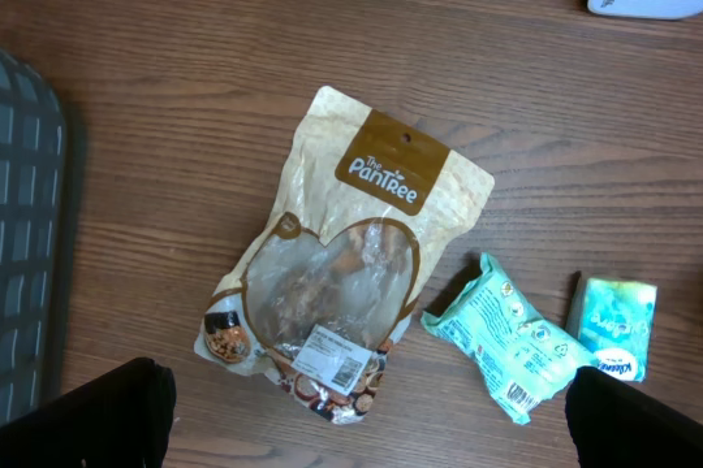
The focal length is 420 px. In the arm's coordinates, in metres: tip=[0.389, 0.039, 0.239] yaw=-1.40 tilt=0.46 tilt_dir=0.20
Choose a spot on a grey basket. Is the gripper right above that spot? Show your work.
Grey basket: at (7, 128)
Spot straight below the gripper: (369, 281)
Offset right in the picture ≈ -0.216 m
Offset up in the picture ≈ 0.096 m
Picture right, in the arm's axes = (cos(yaw), sin(yaw)) = (cos(-1.40), sin(-1.40)) = (0.170, -0.985)
Picture up, in the arm's axes = (-sin(yaw), cos(yaw)) = (0.985, 0.170)
Move = offset right · picture right + offset up · picture up = -0.216 · (0.170, -0.985) + 0.096 · (0.985, 0.170) = (0.058, 0.229) m
Goal = tip + move = (0.389, 0.039) + (0.058, 0.229) = (0.447, 0.268) m
Distance to move = √(0.058² + 0.229²) = 0.236 m
Lined up (within 0.02 m)? 0.236 ≥ 0.02, so no
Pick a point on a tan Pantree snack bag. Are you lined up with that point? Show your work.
Tan Pantree snack bag: at (383, 194)
Spot straight below the gripper: (369, 281)
Offset right in the picture ≈ 0.010 m
Offset up in the picture ≈ 0.063 m
Picture right, in the arm's axes = (cos(yaw), sin(yaw)) = (cos(-1.40), sin(-1.40)) = (0.170, -0.985)
Picture up, in the arm's axes = (-sin(yaw), cos(yaw)) = (0.985, 0.170)
Move = offset right · picture right + offset up · picture up = 0.010 · (0.170, -0.985) + 0.063 · (0.985, 0.170) = (0.064, 0.001) m
Goal = tip + move = (0.389, 0.039) + (0.064, 0.001) = (0.453, 0.040) m
Distance to move = √(0.064² + 0.001²) = 0.064 m
Lined up (within 0.02 m)? 0.064 ≥ 0.02, so no
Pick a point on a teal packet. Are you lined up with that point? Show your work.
Teal packet: at (527, 356)
Spot straight below the gripper: (369, 281)
Offset right in the picture ≈ 0.117 m
Offset up in the picture ≈ -0.055 m
Picture right, in the arm's axes = (cos(yaw), sin(yaw)) = (cos(-1.40), sin(-1.40)) = (0.170, -0.985)
Picture up, in the arm's axes = (-sin(yaw), cos(yaw)) = (0.985, 0.170)
Move = offset right · picture right + offset up · picture up = 0.117 · (0.170, -0.985) + (-0.055) · (0.985, 0.170) = (-0.034, -0.125) m
Goal = tip + move = (0.389, 0.039) + (-0.034, -0.125) = (0.355, -0.086) m
Distance to move = √((-0.034)² + (-0.125)²) = 0.130 m
Lined up (within 0.02 m)? 0.130 ≥ 0.02, so no
